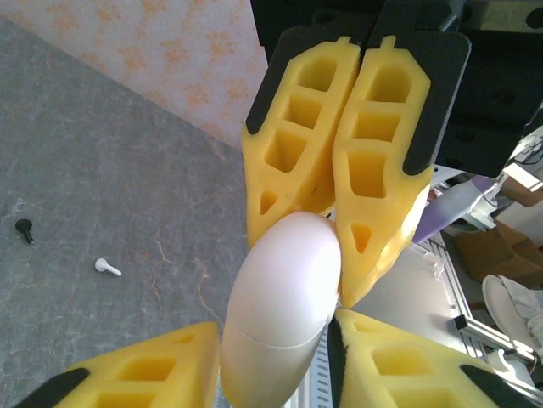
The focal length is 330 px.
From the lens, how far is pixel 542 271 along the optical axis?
103.71 inches

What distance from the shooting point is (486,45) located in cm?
10.9

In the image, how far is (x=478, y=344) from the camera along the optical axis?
778mm

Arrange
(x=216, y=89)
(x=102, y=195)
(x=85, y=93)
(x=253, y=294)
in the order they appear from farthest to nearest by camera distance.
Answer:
(x=216, y=89) → (x=85, y=93) → (x=102, y=195) → (x=253, y=294)

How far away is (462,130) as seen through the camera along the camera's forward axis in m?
0.126

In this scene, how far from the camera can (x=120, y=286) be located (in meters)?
0.418

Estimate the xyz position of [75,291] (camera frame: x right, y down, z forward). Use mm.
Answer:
(-223, 101, 386)

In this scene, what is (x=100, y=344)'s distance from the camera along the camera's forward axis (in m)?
0.367

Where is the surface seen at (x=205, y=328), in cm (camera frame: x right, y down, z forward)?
(-1.5, 3.0, 8.2)

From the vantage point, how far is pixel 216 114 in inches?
29.40

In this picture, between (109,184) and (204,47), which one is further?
(204,47)

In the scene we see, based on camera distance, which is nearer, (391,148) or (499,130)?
(391,148)

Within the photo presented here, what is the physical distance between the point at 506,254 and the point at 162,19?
3.038 metres

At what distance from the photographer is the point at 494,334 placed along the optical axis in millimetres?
788

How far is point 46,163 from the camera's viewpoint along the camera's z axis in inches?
18.39

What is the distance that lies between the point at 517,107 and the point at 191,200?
0.509 metres

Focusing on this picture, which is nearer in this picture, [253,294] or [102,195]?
[253,294]

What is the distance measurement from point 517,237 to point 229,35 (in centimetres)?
347.6

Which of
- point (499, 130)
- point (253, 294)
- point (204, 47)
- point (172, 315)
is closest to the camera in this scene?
point (253, 294)

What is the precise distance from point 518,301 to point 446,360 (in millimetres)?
2307

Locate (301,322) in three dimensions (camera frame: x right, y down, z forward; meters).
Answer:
(0.007, 0.025, 0.070)

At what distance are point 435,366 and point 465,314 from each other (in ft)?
3.084
